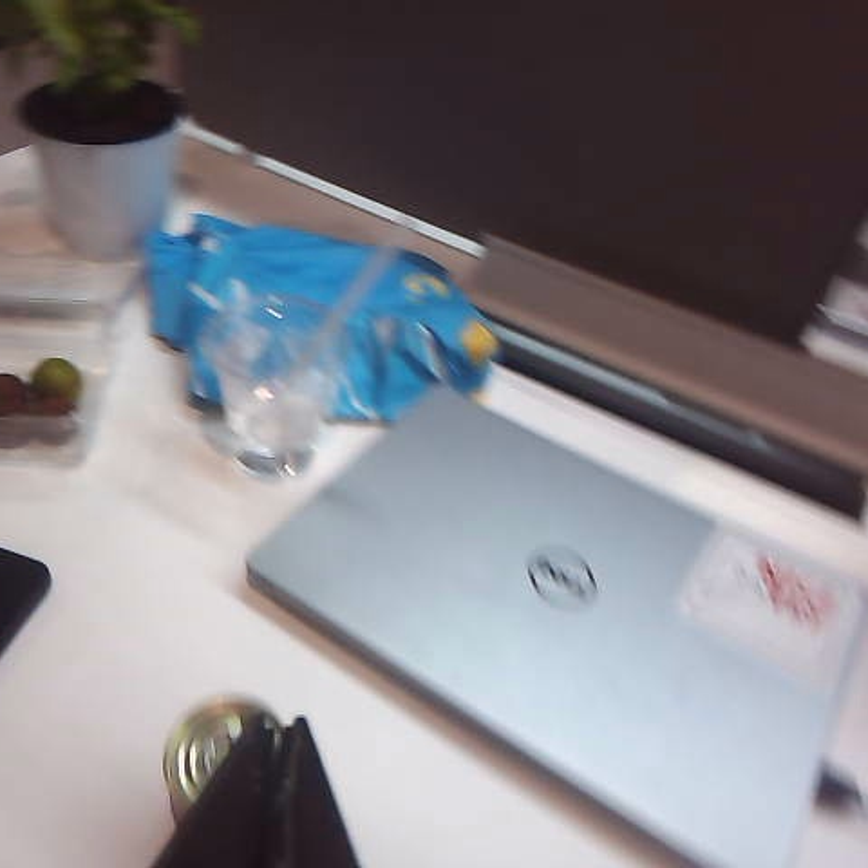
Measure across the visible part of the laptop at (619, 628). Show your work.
Real span ≈ 31.3 cm
Edge pixels: (354, 463), (821, 753)
Span in pixels = √((821 − 354)² + (753 − 463)²) = 550 px
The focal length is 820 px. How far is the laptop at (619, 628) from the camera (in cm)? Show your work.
Distance from the camera = focal length × real span / span in pixels = 820 × 31.3 / 550 = 46.7 cm
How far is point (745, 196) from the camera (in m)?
0.602
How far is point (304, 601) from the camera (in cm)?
47.8
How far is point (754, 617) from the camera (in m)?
0.492
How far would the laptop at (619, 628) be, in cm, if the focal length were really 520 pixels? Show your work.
Distance from the camera = focal length × real span / span in pixels = 520 × 31.3 / 550 = 29.6 cm
